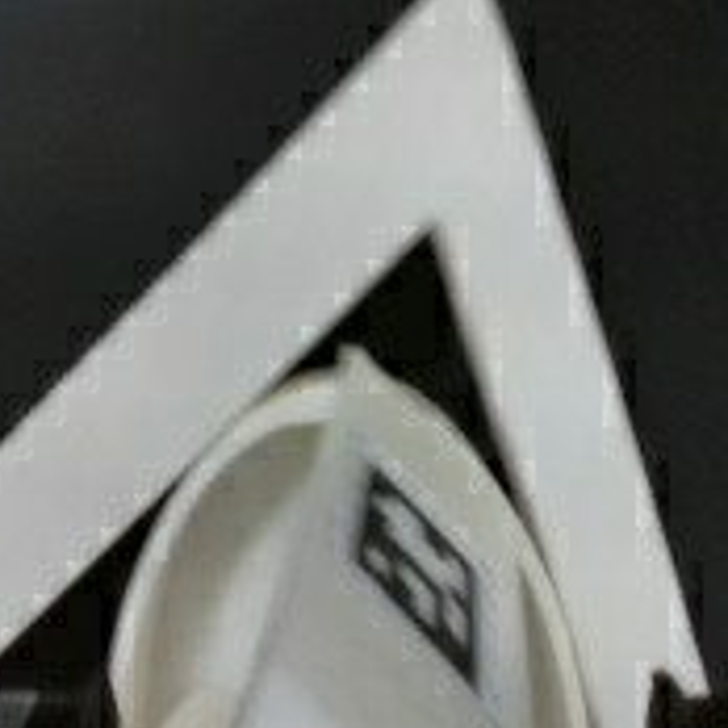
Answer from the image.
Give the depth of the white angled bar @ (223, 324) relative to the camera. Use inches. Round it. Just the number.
5
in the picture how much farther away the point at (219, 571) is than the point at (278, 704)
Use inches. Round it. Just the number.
3
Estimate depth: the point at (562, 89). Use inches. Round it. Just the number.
6
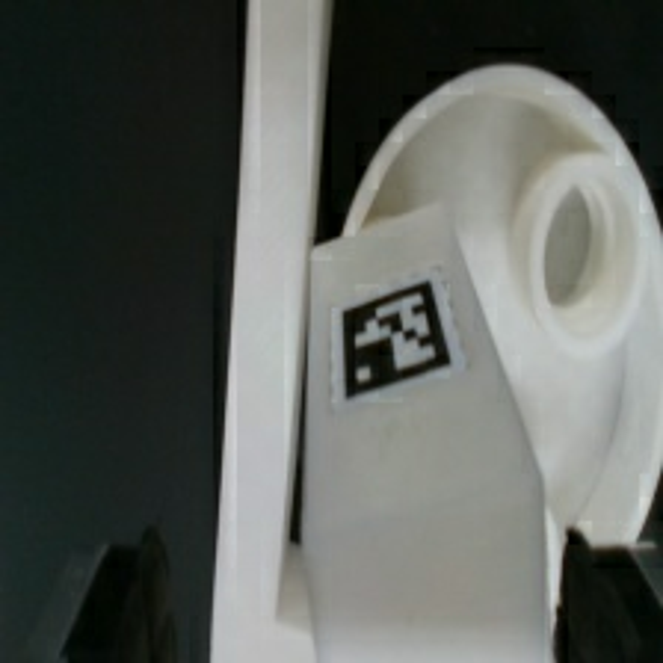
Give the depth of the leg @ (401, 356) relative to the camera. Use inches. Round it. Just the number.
3
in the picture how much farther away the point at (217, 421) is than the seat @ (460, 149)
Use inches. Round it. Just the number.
1
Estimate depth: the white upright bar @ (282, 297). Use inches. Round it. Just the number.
5
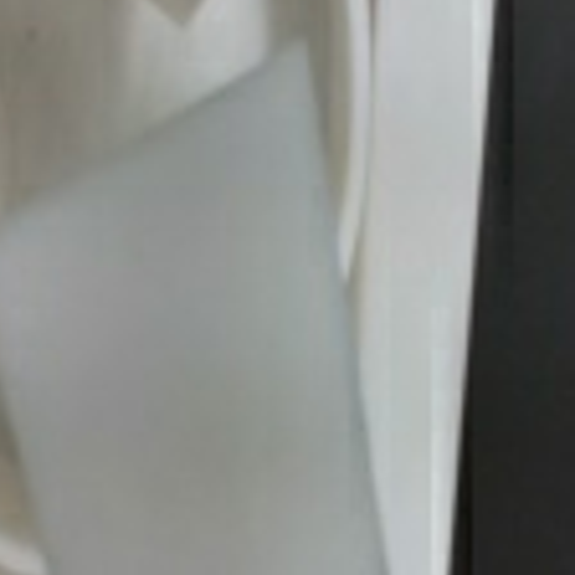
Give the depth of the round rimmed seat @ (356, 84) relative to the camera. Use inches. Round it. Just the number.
6
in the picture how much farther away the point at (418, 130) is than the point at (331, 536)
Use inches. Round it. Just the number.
2
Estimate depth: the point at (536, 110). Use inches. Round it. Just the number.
7
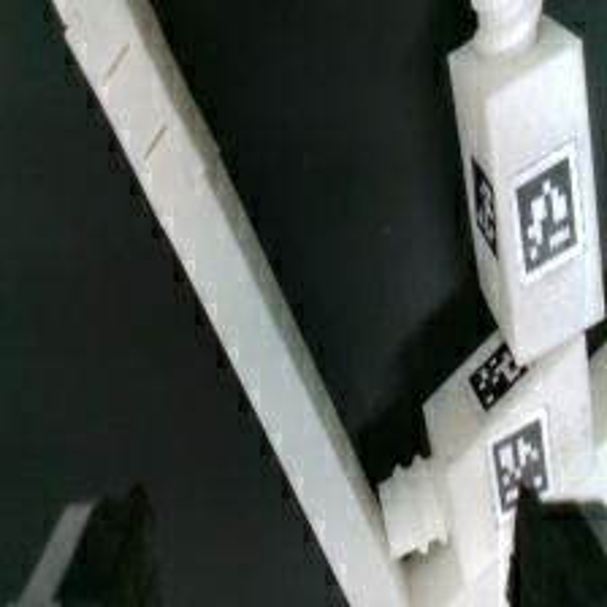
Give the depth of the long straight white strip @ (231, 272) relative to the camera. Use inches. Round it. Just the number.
7
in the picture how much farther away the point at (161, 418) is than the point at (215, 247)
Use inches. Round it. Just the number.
2
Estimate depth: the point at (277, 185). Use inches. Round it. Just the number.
8
